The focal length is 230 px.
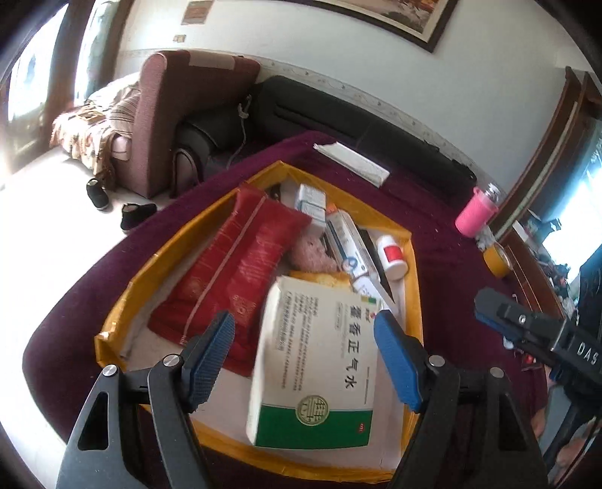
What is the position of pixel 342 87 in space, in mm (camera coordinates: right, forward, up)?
(300, 1329, 1203)

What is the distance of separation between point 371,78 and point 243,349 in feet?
5.847

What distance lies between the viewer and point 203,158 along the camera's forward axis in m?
1.063

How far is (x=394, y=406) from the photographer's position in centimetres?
15.4

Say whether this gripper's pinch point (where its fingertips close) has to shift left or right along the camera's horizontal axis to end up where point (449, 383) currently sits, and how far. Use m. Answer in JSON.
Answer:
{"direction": "right", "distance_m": 0.050}

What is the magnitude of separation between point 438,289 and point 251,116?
4.841 ft

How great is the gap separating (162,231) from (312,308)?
0.537 feet

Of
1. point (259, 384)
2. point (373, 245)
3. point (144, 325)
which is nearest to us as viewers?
point (259, 384)

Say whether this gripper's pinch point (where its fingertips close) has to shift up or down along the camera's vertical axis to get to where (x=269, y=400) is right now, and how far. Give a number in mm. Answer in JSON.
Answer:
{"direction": "down", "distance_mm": 36}

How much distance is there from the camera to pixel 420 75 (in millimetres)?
1091

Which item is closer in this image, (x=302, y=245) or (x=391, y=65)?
(x=302, y=245)

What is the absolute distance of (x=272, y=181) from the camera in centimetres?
29.2

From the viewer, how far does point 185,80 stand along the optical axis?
2.606 feet

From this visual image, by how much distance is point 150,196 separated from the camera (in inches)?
45.09

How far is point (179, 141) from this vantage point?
1.033 m

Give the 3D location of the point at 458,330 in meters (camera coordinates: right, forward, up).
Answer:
(0.229, 0.267, -0.110)

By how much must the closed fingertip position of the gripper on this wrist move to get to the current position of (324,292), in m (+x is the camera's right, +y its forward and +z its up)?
(0.014, 0.003, 0.013)

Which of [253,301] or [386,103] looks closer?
[253,301]

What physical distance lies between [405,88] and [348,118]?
532 mm

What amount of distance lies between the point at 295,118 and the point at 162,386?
1570 mm

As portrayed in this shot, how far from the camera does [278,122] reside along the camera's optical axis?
1310mm

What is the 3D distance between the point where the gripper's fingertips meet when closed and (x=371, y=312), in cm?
4.4

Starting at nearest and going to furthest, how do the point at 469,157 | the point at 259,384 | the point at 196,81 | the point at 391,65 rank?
the point at 259,384, the point at 196,81, the point at 391,65, the point at 469,157

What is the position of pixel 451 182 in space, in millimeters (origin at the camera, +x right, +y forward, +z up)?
(1066, 1335, 510)

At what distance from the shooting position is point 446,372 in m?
0.062

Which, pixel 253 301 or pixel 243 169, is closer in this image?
pixel 253 301

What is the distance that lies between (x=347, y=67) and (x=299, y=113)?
54.1 centimetres
